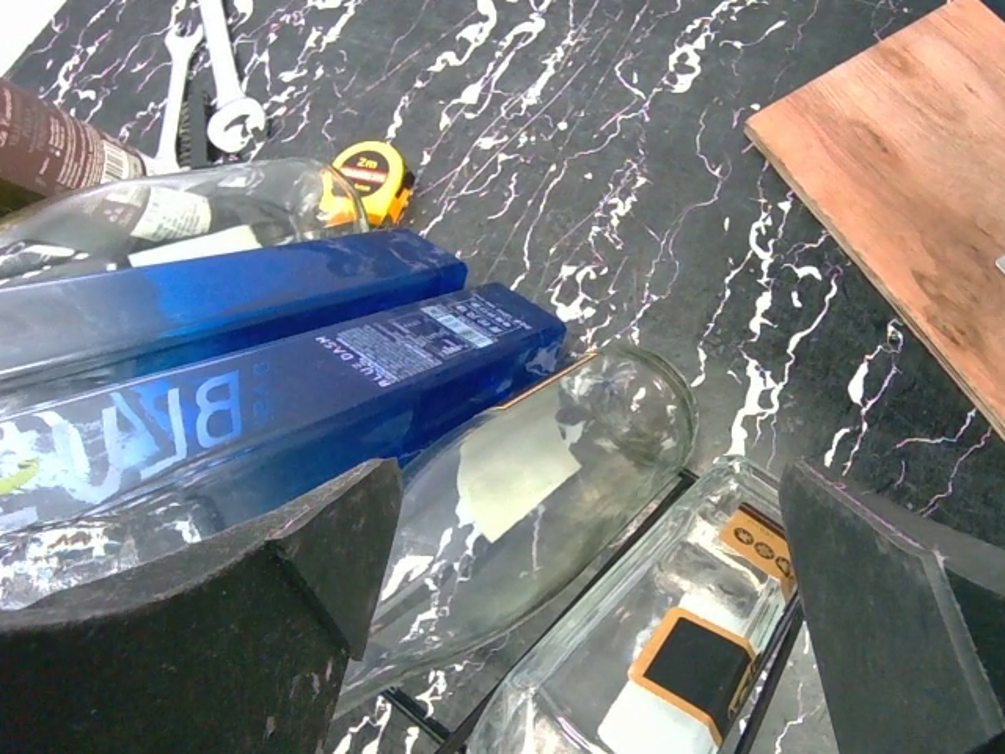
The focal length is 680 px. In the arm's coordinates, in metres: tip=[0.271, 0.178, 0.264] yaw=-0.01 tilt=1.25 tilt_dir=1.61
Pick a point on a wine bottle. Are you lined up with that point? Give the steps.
Wine bottle: pixel (16, 153)
Where the gripper would land if it went straight down: (642, 551)
Gap right in the image ≈ -0.305 m
Gap up in the image ≈ 0.199 m
Image right, in the arm's axes = (cos(yaw), sin(yaw)) = (cos(-0.01), sin(-0.01)) = (1.000, -0.010)
Image up, in the arm's axes = (-sin(yaw), cos(yaw)) = (0.010, 1.000)
Move = gap right × image right + gap up × image up = -0.305 × (1.000, -0.010) + 0.199 × (0.010, 1.000) = (-0.303, 0.202) m
Target = tip + move = (0.271, 0.178) + (-0.303, 0.202) = (-0.032, 0.380) m
Distance to move = √((-0.303)² + 0.202²) = 0.364 m
Lined up (within 0.02 m)? 0.364 ≥ 0.02, so no
